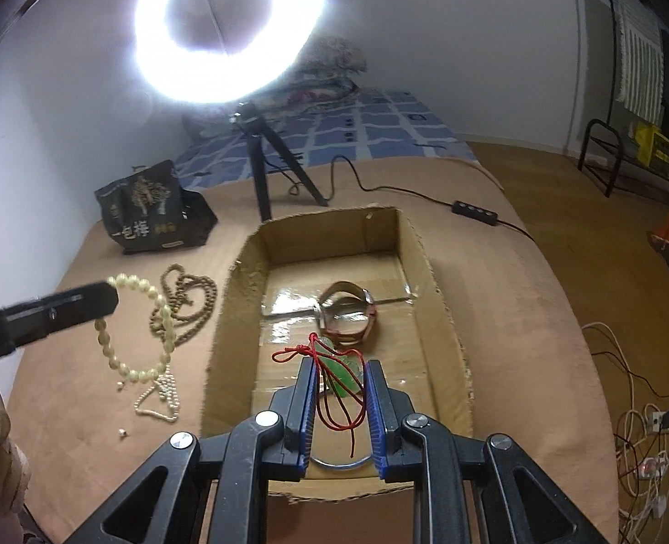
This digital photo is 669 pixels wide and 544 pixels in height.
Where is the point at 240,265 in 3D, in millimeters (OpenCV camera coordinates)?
(-92, -7, 267)

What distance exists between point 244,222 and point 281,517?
1.324 feet

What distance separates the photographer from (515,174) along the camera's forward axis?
110.7cm

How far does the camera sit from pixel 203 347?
26.9cm

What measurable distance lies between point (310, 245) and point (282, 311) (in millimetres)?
84

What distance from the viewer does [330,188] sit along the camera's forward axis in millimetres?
467

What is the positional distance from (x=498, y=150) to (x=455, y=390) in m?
1.645

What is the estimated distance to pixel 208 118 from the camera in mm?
944

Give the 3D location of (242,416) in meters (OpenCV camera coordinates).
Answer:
(-0.074, 0.114, 0.194)

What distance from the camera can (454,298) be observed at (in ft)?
0.891

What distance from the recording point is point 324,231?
30.9 cm

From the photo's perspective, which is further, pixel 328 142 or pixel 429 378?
pixel 328 142

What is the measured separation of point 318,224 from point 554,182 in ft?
4.614

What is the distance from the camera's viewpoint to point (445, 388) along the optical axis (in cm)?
17.7

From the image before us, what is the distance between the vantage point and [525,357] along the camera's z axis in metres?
0.210

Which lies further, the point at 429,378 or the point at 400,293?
the point at 400,293

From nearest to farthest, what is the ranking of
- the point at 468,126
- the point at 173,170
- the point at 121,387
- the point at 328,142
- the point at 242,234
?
the point at 121,387 → the point at 173,170 → the point at 242,234 → the point at 328,142 → the point at 468,126

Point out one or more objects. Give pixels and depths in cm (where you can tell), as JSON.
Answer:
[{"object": "small pearl strand", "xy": [161, 398]}, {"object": "cardboard box", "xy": [435, 297], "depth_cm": 20.7}, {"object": "red cord", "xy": [334, 372]}, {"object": "watch", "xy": [348, 313], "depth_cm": 26.8}]
